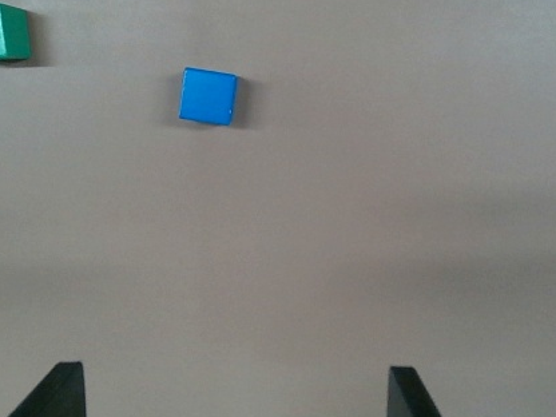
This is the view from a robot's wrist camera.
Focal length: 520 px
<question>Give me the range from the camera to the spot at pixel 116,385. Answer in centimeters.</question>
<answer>Roughly 61.9 cm from the viewpoint.</answer>
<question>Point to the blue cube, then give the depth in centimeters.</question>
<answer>207,95, 49.4 cm</answer>
